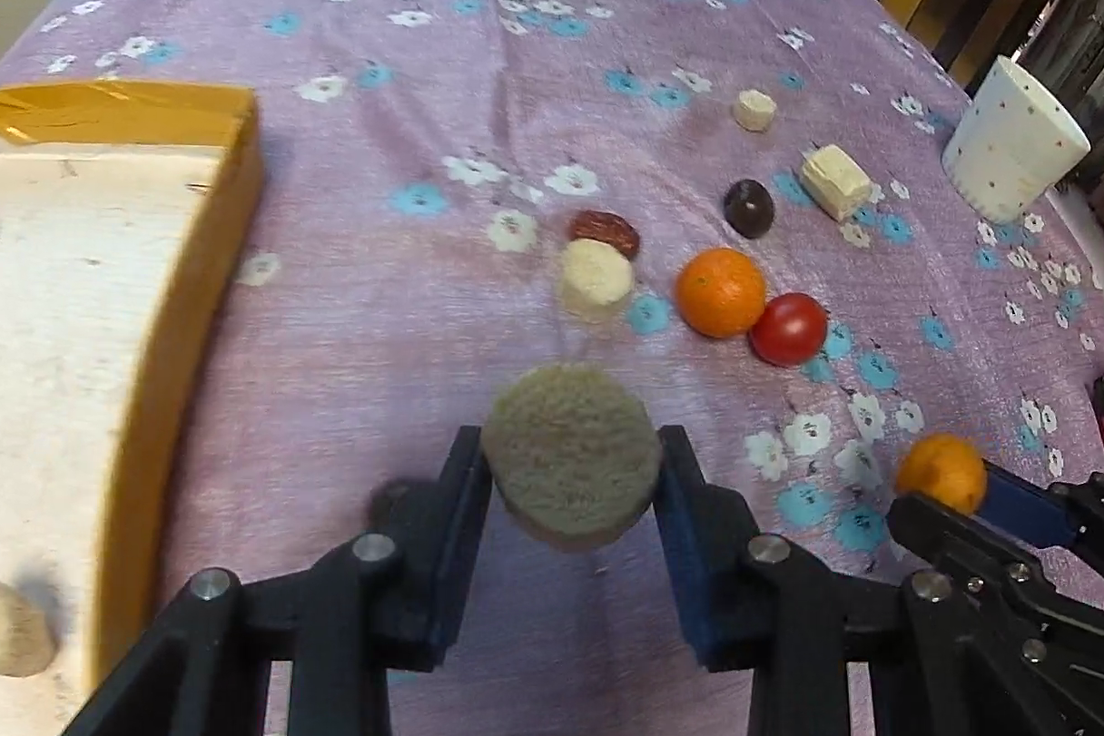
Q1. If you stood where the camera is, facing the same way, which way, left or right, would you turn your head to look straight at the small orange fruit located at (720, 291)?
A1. Right.

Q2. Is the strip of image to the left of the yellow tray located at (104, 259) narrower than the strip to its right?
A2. Yes.

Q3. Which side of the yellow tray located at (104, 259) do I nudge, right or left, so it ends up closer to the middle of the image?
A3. Left.

